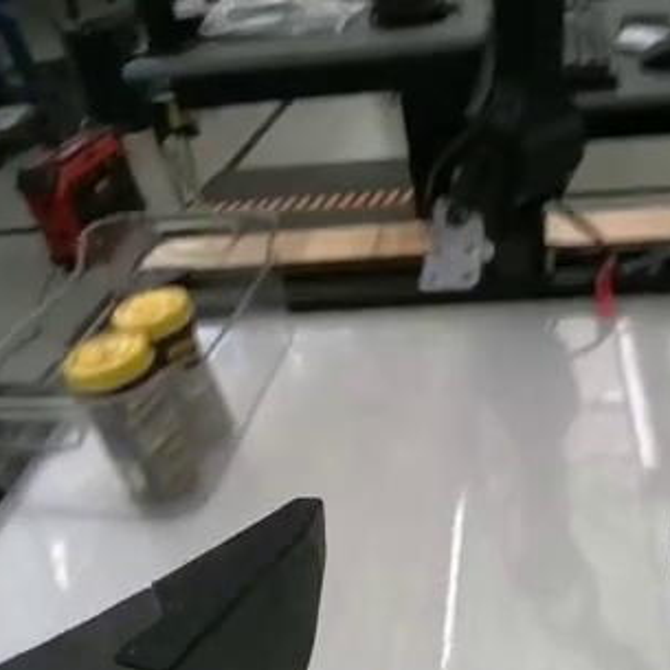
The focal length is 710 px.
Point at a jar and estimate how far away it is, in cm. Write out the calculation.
Pixel: (128, 392)
Edges: (95, 336), (188, 493)
Size in the image = √((188 − 95)² + (493 − 336)²) = 182 px
Real size ≈ 11.3 cm
Depth = focal length × real size / size in the image = 710 × 11.3 / 182 = 44.1 cm
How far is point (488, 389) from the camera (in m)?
0.528
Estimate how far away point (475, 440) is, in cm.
48.5
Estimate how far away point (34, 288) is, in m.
2.711
